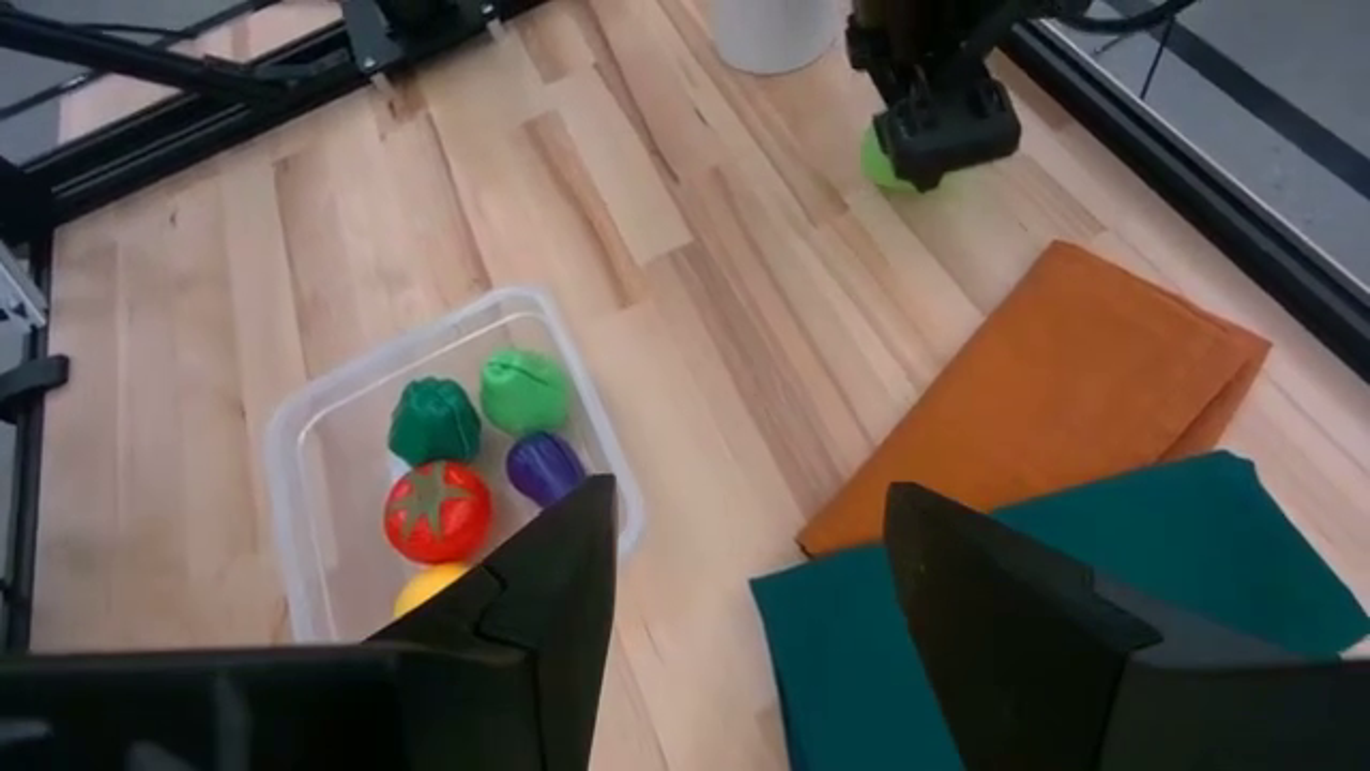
To sit at the horizontal centre of the frame, the dark green cloth at 1178,525 should move left.
The purple eggplant is placed, relative to the dark green cloth at 1178,525, to the left in this shot.
If the dark green cloth at 1178,525 were picked up and set down at the red tomato at 439,493, it would have traveled across the image to the left.
In this photo, the way the red tomato at 439,493 must go, left or right, to reach the orange cloth at 1097,382 is right.
The answer for where the dark green cloth at 1178,525 is vertically in the image relative to the orange cloth at 1097,382 is down.
